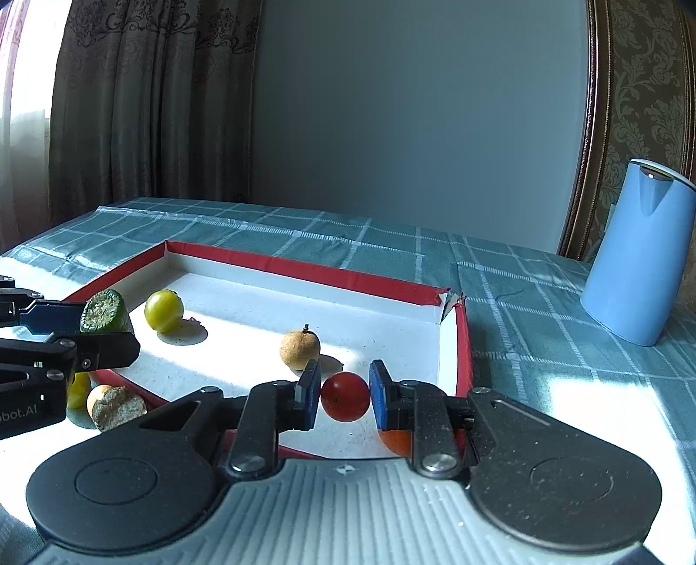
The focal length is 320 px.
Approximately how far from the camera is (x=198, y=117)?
1.007m

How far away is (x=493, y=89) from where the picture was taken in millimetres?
786

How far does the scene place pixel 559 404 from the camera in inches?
8.05

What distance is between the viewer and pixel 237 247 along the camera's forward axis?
1.373ft

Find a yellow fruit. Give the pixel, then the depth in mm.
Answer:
[78, 391], 152 mm

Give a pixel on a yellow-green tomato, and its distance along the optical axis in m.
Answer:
(164,310), 0.231 m

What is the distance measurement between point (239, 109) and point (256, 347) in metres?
1.244

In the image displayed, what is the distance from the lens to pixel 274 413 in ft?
0.254

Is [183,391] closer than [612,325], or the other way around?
[183,391]

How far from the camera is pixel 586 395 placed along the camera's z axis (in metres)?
0.210

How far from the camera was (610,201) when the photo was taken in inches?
26.20

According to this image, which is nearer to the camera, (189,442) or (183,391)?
(189,442)

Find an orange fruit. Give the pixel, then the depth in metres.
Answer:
(397,440), 0.164 metres

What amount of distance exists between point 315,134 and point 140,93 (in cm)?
64.7

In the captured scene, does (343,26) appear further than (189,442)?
Yes

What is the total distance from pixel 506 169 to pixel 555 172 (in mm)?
160

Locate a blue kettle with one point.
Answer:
[640, 257]

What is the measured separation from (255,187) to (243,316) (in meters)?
1.168

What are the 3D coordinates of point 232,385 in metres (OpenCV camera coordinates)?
(-0.075, 0.064, 0.206)

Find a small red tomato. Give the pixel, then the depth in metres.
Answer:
(346, 397), 0.126 metres

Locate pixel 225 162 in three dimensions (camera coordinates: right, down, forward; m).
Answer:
(-0.475, -0.519, 1.183)

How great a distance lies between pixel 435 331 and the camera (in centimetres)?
28.3

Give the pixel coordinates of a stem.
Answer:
[306, 328]
